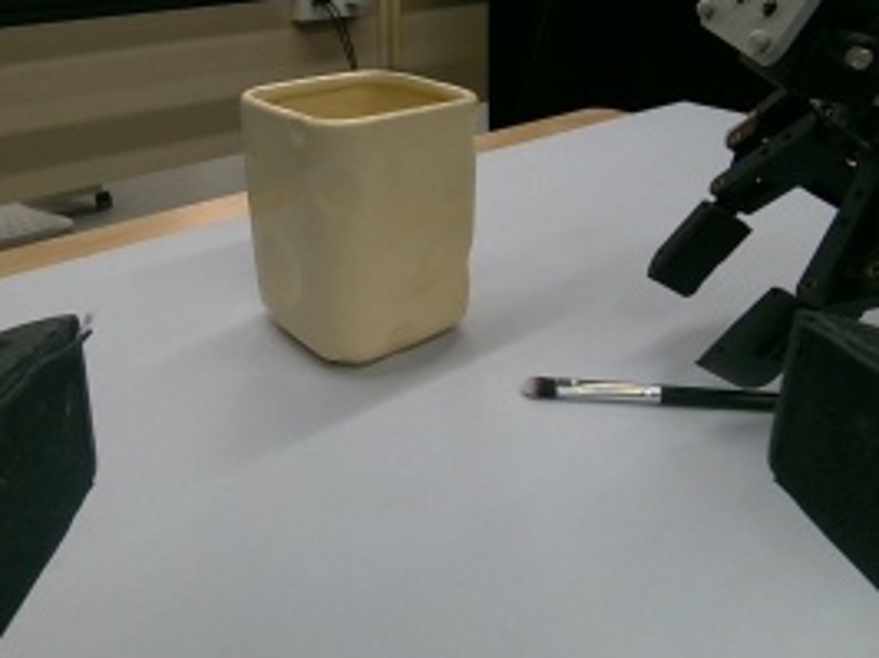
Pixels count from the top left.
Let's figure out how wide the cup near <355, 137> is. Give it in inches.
about 3.7 in
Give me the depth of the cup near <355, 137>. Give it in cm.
about 26.2 cm
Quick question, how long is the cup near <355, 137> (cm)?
about 13.7 cm
